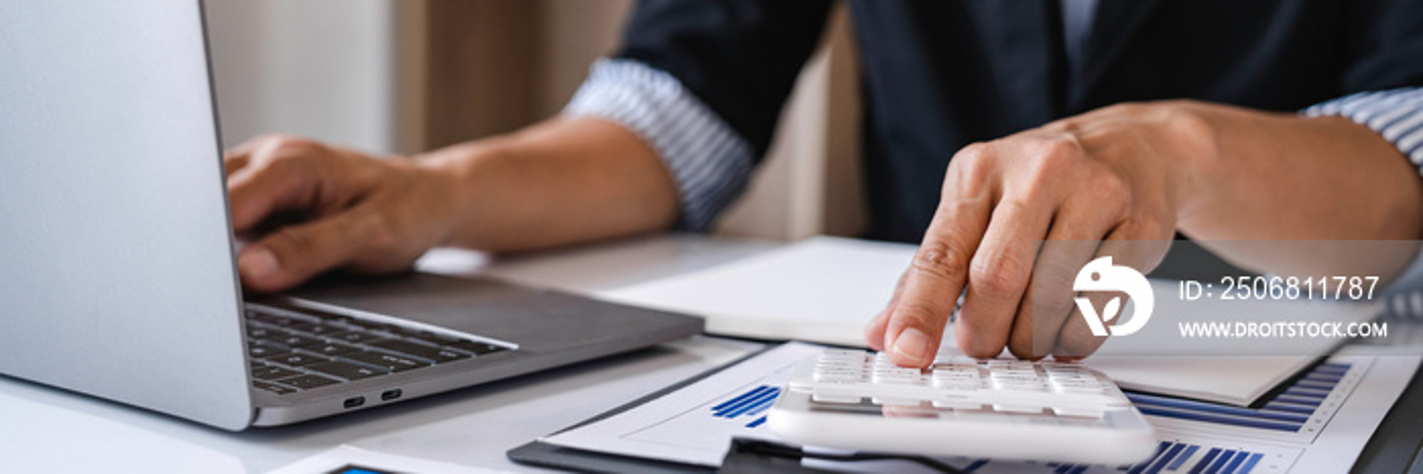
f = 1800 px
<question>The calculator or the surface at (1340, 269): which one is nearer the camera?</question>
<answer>the calculator</answer>
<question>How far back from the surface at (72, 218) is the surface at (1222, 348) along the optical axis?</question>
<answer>around 0.138 meters</answer>
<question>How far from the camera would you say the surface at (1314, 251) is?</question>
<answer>around 0.876 meters</answer>
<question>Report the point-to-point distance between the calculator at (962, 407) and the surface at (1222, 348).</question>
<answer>around 0.213 meters</answer>
